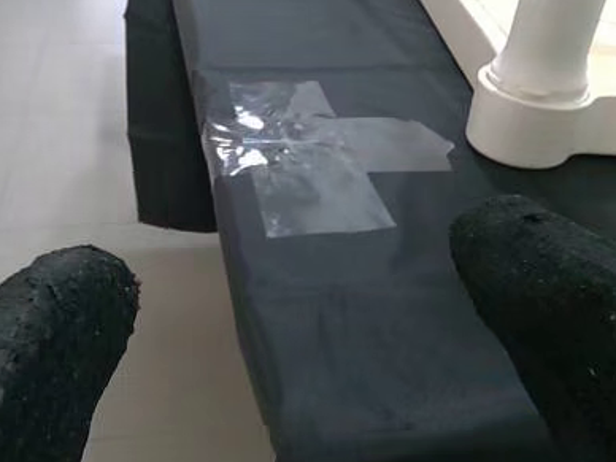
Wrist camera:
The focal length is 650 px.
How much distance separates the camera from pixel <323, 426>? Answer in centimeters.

18.3 centimeters

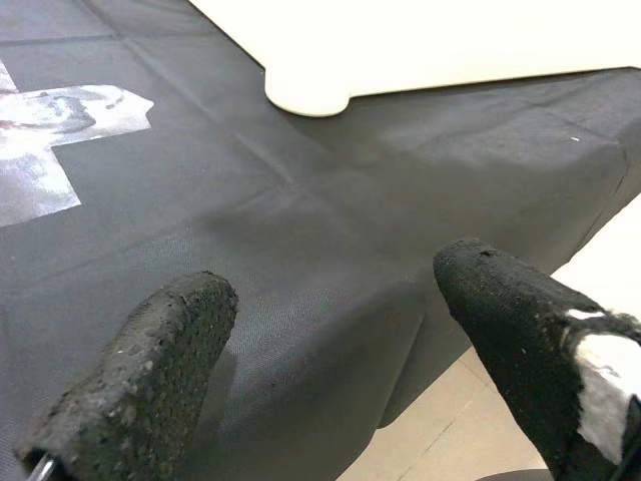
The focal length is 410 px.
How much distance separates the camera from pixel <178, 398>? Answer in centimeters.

7.1 centimeters

